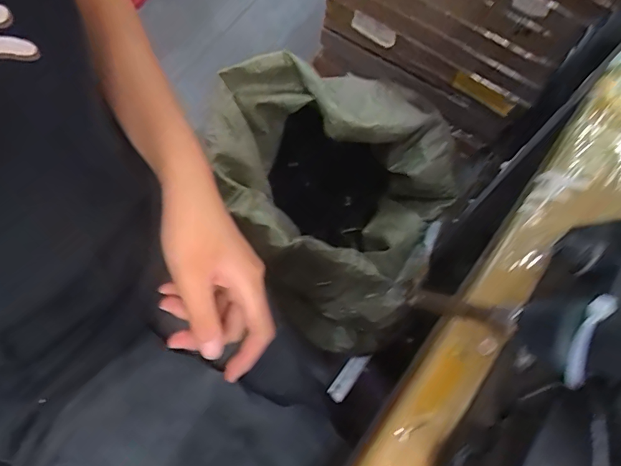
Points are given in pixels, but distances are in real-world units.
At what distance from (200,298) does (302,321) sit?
45.5 centimetres

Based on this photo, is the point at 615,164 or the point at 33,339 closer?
the point at 615,164

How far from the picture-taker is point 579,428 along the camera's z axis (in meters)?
0.15

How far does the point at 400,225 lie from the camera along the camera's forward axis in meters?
0.63

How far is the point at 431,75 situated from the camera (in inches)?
36.93

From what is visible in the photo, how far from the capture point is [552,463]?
0.492 ft

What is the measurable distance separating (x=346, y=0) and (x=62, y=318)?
78.6 cm

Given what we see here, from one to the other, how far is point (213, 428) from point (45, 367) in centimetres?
14.7

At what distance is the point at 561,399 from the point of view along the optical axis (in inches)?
6.00

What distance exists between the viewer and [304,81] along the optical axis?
0.57m

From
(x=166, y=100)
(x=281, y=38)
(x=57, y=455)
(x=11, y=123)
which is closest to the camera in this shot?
(x=11, y=123)

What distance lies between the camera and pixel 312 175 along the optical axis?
81.6 cm

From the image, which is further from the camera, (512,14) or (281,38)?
(281,38)

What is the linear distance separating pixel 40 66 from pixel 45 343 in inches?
8.44

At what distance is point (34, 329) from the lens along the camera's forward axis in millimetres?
344

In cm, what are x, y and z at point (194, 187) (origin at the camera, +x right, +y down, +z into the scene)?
(-7.4, -2.9, 29.3)

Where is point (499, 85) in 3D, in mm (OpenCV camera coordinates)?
(341, -267, 848)

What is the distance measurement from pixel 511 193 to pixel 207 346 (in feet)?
1.58

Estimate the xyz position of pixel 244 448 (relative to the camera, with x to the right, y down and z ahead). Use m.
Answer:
(-0.055, 0.179, 0.384)

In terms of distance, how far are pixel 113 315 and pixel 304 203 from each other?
0.50 meters

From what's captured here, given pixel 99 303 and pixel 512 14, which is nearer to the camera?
pixel 99 303

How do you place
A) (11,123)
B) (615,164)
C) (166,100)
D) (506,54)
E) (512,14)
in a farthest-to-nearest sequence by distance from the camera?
(506,54) → (512,14) → (166,100) → (11,123) → (615,164)

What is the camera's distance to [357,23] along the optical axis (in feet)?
3.06
